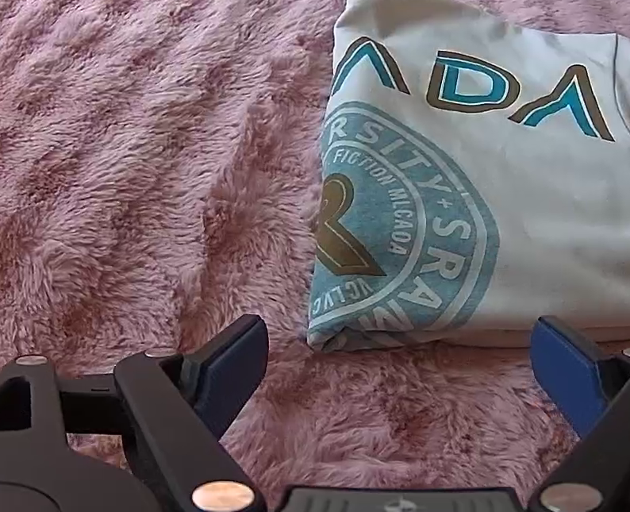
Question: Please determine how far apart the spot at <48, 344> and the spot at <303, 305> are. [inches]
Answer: About 5 in

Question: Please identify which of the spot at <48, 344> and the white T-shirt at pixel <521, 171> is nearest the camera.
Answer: The spot at <48, 344>

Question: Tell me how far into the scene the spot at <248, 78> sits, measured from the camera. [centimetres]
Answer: About 43 cm

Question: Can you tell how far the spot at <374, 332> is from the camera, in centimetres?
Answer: About 29 cm

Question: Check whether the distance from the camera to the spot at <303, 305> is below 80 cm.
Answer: Yes

